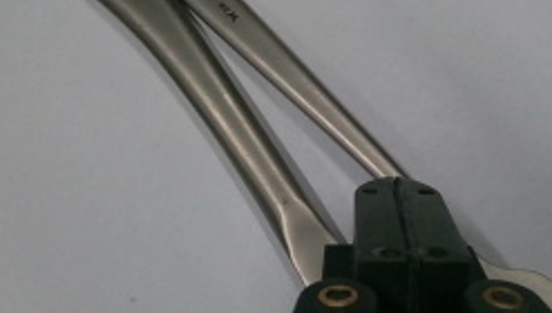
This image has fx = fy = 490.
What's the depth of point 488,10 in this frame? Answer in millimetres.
129 millimetres
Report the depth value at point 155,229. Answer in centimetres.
12.5 centimetres
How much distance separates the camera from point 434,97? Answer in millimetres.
123 millimetres
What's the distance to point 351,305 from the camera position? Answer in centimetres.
6.1 centimetres
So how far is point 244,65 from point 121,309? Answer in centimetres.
7.0 centimetres
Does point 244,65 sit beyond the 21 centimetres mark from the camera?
no
